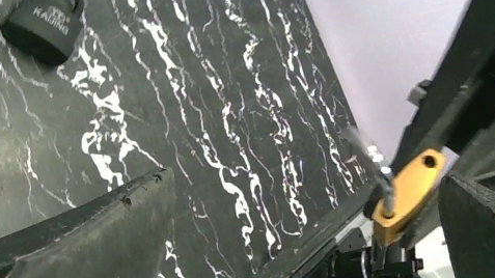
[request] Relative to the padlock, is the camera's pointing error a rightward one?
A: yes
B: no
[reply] A
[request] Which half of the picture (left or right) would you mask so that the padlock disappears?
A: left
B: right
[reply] A
